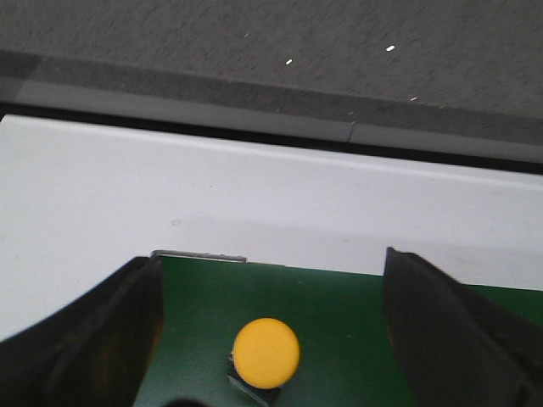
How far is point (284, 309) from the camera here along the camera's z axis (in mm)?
324

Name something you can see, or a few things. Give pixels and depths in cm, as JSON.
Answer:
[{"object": "belt", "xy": [339, 315], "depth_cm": 32.5}, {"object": "yellow button", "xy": [265, 353], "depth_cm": 23.5}]

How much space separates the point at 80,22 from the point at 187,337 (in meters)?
0.351

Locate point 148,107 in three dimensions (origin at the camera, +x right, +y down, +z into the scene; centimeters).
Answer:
(-14.1, -8.9, 47.8)

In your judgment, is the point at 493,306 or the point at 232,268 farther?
the point at 232,268

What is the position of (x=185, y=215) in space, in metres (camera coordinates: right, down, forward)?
(-0.092, 0.033, 0.440)

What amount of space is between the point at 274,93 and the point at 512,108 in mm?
241

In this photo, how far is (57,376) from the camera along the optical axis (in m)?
0.065

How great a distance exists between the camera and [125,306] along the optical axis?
8.9cm

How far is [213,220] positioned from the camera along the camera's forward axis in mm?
438

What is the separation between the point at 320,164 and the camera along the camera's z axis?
492 mm

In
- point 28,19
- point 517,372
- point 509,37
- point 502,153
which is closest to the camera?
point 517,372

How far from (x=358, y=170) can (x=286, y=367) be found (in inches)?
11.79

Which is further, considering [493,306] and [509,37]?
[509,37]

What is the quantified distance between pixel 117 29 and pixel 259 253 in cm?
28.2

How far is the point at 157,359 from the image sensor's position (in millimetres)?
299

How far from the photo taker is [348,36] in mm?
435

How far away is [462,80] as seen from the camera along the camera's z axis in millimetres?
439
